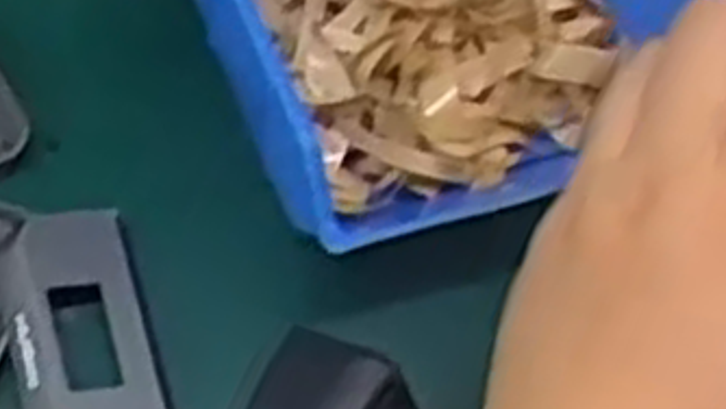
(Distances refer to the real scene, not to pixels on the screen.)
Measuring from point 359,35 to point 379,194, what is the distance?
0.146 feet

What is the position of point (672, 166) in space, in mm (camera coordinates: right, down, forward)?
(63, -8, 329)

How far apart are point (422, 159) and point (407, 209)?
0.014 metres

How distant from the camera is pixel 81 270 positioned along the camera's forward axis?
42.0 cm

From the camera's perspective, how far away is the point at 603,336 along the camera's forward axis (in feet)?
1.057

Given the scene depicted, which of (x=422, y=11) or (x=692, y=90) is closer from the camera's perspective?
(x=692, y=90)

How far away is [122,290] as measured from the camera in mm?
421

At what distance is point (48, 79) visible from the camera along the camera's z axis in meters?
0.459

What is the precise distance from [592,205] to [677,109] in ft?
0.088

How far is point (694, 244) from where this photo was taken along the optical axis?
0.317 meters

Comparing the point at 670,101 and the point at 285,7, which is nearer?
the point at 670,101

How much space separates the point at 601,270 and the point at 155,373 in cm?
13.8

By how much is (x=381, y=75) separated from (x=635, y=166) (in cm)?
12.7

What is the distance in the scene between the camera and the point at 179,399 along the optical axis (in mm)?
411

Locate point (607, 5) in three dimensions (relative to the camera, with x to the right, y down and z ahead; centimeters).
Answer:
(7.0, -5.7, 45.9)

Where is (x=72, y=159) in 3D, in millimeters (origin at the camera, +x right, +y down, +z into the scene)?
(-82, -13, 452)

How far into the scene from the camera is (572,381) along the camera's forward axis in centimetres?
32.5

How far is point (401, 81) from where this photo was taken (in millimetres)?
450

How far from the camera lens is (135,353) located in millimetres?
416

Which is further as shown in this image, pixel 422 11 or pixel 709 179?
pixel 422 11

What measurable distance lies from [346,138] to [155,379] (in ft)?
0.277
